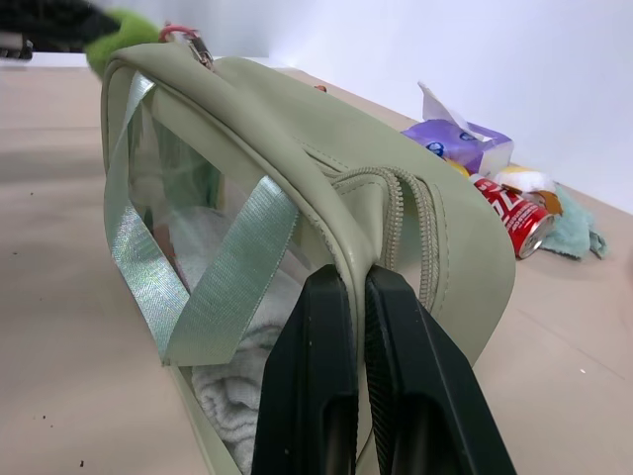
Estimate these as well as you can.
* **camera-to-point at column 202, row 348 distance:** 140 mm
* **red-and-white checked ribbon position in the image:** red-and-white checked ribbon not visible
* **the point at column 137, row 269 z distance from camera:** 188 mm
